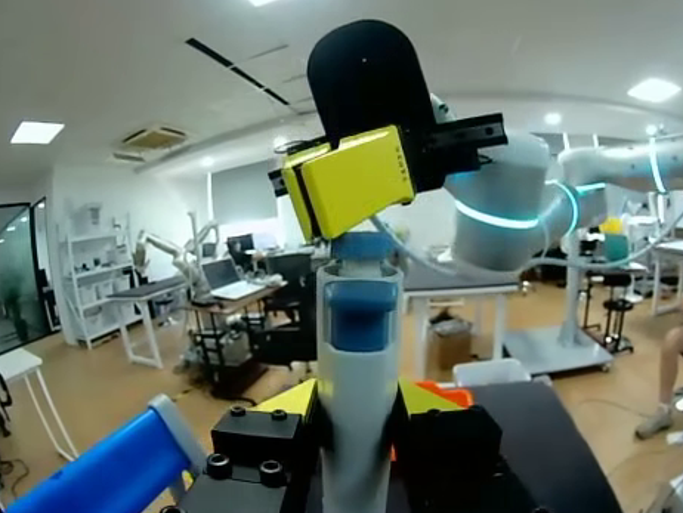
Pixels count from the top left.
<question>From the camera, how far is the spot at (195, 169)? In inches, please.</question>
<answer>205.0 inches or so.</answer>
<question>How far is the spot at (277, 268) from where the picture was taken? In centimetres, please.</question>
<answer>It's 391.1 centimetres away.</answer>
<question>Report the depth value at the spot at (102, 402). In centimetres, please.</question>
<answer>Maybe 184.0 centimetres.</answer>
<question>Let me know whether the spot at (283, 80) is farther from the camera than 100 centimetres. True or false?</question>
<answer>True.</answer>
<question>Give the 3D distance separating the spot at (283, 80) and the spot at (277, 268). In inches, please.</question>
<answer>They're about 88.2 inches apart.</answer>
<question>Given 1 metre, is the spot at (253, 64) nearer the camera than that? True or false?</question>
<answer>False.</answer>
